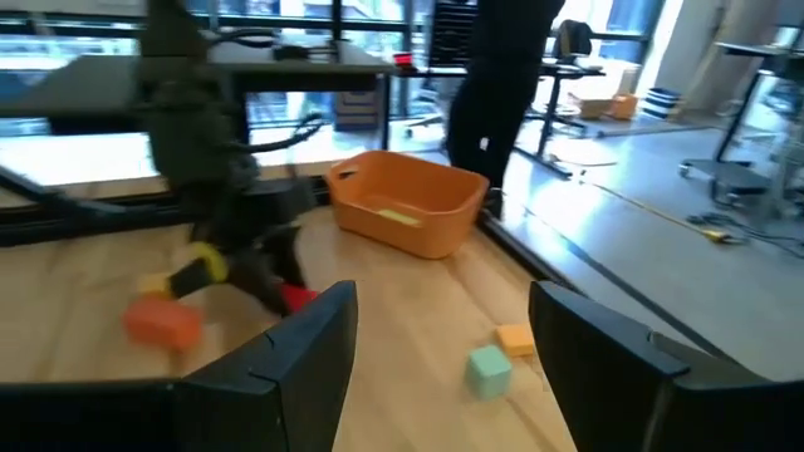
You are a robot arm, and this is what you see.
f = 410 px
true width of the teal cube at (490, 368)	4.1cm
